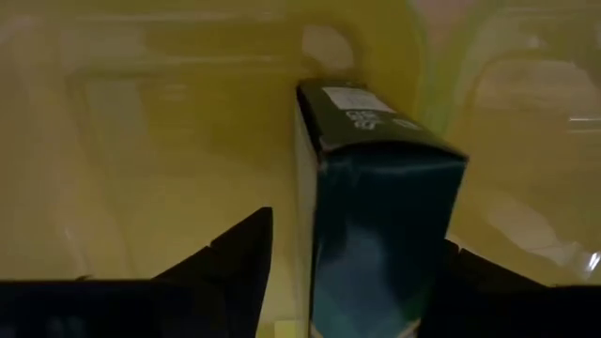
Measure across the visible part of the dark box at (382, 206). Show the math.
True size ≈ 2.8 cm
Edges: (315, 210), (453, 203)
Size in pixels = √((453 - 315)² + (210 - 203)²) = 138 px
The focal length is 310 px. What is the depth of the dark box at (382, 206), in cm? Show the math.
Distance from the camera = focal length · true size / size in pixels = 310 · 2.8 / 138 = 6.3 cm
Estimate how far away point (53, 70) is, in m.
0.12
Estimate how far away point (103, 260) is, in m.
0.15
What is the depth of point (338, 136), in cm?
6.3
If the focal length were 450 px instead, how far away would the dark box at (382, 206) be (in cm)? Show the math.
Distance from the camera = focal length · true size / size in pixels = 450 · 2.8 / 138 = 9.1 cm
